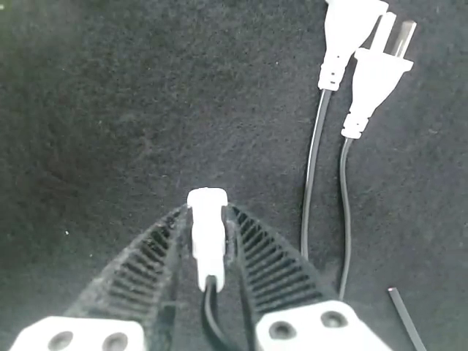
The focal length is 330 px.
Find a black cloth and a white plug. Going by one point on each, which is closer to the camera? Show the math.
Black cloth: at (109, 110), depth ~ 14.9 cm
White plug: at (208, 245), depth ~ 12.2 cm
Comparison: 12.2 < 14.9
Closer to the camera: white plug
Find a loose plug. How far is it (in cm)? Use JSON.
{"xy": [381, 69], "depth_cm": 14.6}
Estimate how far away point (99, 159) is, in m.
0.15
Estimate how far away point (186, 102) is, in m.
0.15
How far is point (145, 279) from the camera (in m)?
0.09
